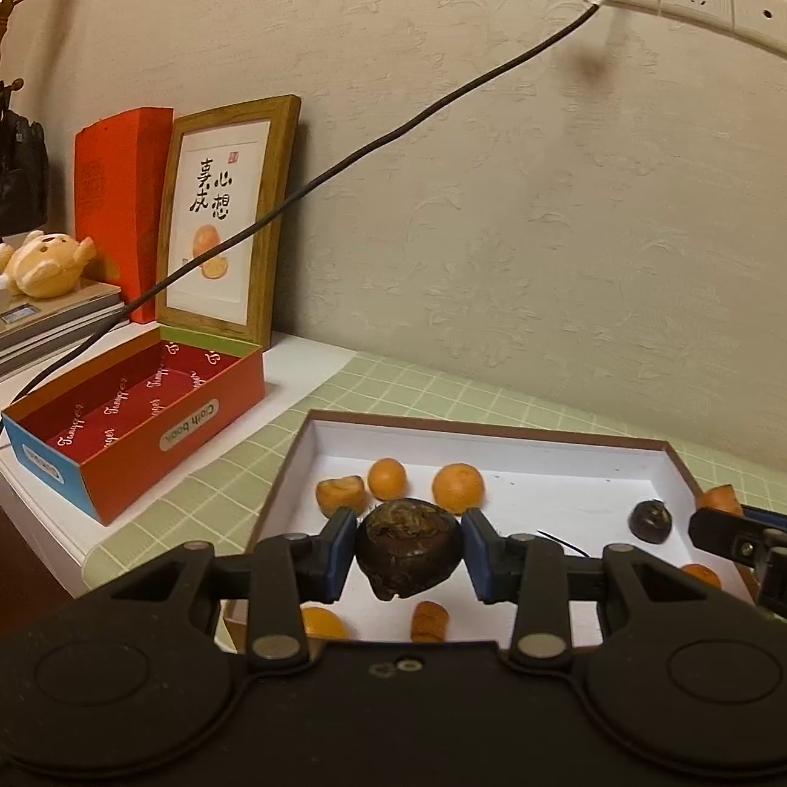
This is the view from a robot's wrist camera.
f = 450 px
**Question:** For reaching the plush toy, does the red cardboard box at column 100, row 433 go up or down in the picture? Answer in JSON.
**Answer:** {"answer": "up"}

**Question:** Hey, the place where the big dark brown fruit at column 409, row 542 is: how would the red cardboard box at column 100, row 433 have to move to get there, in the camera's left/right, up/down and forward/back? (Unit: meters) Use signs: + is right and down and forward. Answer in JSON.
**Answer:** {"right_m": 0.314, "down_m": 0.017, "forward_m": -0.241}

**Question:** With respect to the big dark brown fruit at column 409, row 542, where is the plush toy in depth from the camera: closer or farther? Answer in JSON.
**Answer:** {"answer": "farther"}

**Question:** Does the big dark brown fruit at column 409, row 542 have a width above 0.06 metres? Answer in JSON.
**Answer:** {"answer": false}

**Question:** is the red cardboard box at column 100, row 433 left or right of the shallow white box at column 567, row 485 in this picture? Answer in JSON.
**Answer:** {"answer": "left"}

**Question:** Compared to the shallow white box at column 567, row 485, is the plush toy more to the left or to the right in this photo? Answer in JSON.
**Answer:** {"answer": "left"}

**Question:** What depth direction, closer to the camera or farther from it, takes the big dark brown fruit at column 409, row 542 to the shallow white box at column 567, row 485? Answer in JSON.
**Answer:** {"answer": "farther"}

**Question:** Direction in the image for moving the plush toy to the shallow white box at column 567, row 485? Answer up or down. Answer in JSON.
**Answer:** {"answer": "down"}

